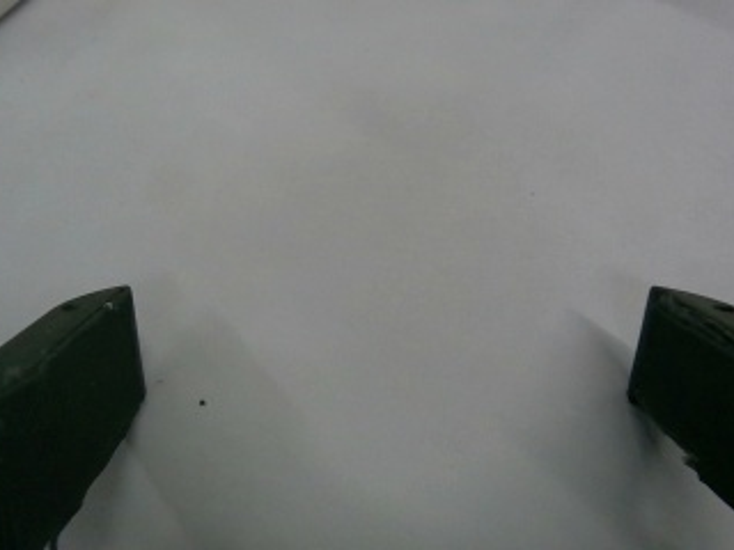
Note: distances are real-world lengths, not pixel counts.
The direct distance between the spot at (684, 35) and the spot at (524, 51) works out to 4.7cm.
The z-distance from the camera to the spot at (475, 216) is 11.5cm.
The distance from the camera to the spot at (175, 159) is 11.8cm.
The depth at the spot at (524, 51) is 13.9cm.
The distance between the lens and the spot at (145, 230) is 10.9cm.
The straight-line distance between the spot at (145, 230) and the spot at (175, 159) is 2.0cm.
